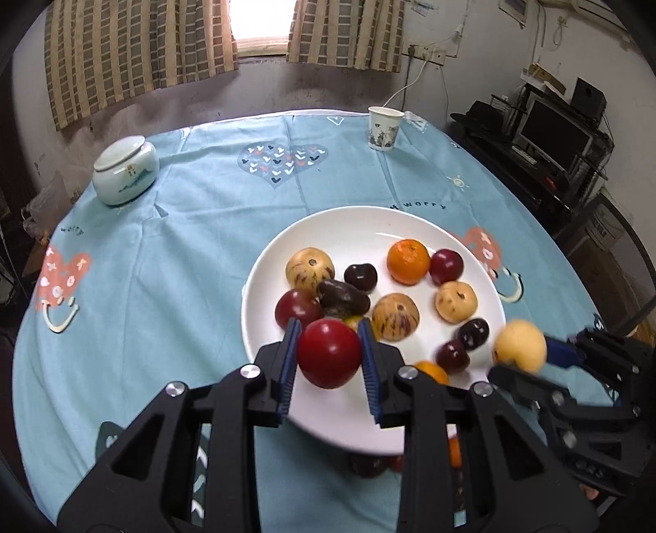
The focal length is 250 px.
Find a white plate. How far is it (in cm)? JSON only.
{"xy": [361, 234], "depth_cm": 28.9}
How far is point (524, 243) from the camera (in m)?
0.322
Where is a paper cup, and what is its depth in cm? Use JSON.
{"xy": [383, 119], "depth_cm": 42.2}
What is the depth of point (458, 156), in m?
0.473
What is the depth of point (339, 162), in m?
0.424
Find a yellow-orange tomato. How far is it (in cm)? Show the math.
Pixel: (408, 260)
Endpoints: (392, 245), (423, 277)
Span in pixels = √((423 - 392)² + (277 - 245)²) = 45 px
Physical span ≈ 4.5 cm
Distance = focal length · physical span / span in pixels = 250 · 4.5 / 45 = 25.0 cm
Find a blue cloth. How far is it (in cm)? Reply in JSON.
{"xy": [171, 258], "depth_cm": 26.2}
